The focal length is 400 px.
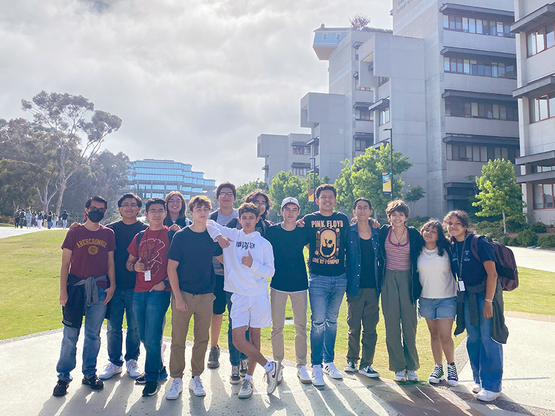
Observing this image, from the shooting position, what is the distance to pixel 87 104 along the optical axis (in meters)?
53.0

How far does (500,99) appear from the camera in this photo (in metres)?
39.4

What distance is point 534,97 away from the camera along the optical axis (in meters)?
29.4

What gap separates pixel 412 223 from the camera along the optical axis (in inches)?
1458

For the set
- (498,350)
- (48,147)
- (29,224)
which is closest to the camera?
(498,350)

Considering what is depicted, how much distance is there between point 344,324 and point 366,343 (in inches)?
109

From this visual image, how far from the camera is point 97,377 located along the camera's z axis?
4.40 metres

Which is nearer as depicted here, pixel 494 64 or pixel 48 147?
pixel 494 64

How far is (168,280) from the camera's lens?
4.39 meters

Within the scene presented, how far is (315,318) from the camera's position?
4827 mm

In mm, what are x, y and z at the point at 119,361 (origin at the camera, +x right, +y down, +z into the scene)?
(-1888, 1833, 4708)

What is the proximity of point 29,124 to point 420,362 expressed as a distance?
62585mm

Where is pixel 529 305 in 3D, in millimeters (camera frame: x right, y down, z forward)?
(5566, 2151, 8960)

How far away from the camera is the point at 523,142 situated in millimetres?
30010

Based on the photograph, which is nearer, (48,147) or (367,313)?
(367,313)

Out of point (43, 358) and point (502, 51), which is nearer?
point (43, 358)

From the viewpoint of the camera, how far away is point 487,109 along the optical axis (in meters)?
40.3

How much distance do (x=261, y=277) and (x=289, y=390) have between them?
1250mm

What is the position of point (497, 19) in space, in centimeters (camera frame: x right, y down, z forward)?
(2203, -1896, 4065)

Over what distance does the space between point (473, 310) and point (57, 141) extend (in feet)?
192

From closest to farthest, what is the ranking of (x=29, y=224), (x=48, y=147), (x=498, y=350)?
(x=498, y=350) < (x=29, y=224) < (x=48, y=147)

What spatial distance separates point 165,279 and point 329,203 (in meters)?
2.18

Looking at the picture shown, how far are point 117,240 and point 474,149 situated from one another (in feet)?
137
